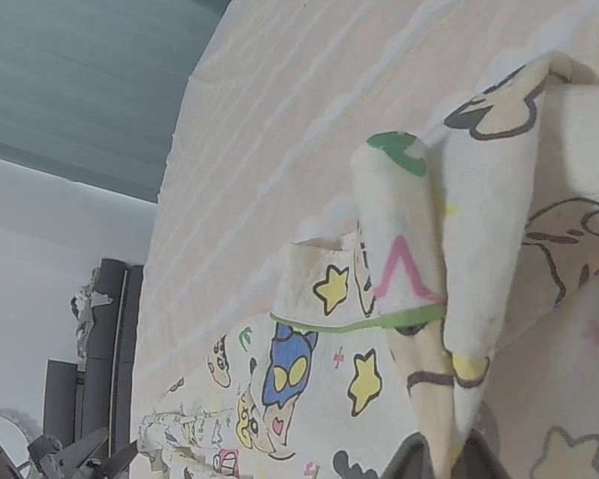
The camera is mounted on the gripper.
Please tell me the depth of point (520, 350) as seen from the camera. 0.101 m
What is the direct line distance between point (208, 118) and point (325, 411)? 0.659 m
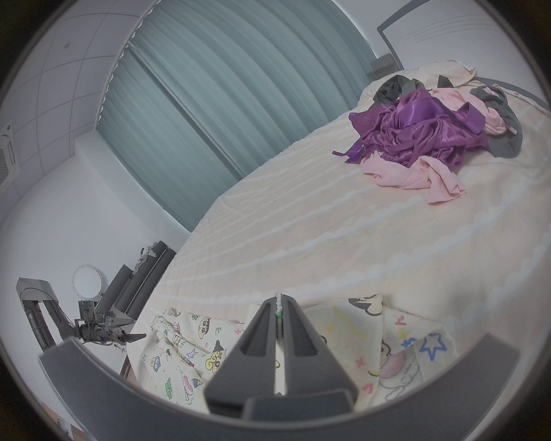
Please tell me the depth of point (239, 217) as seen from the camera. 0.567 m
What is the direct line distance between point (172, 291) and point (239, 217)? 0.393 m
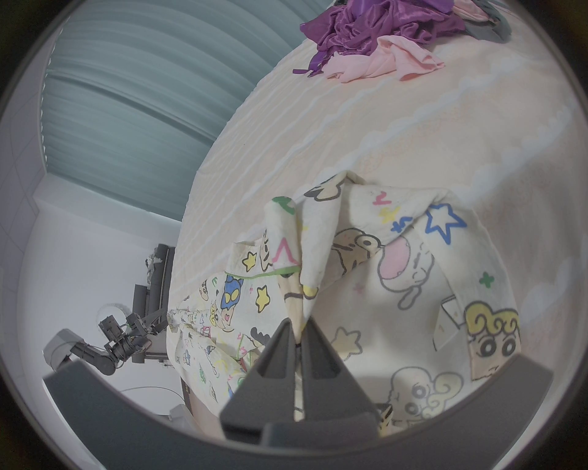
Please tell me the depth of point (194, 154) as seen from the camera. 1.349 m
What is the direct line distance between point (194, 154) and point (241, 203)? 1.612 m
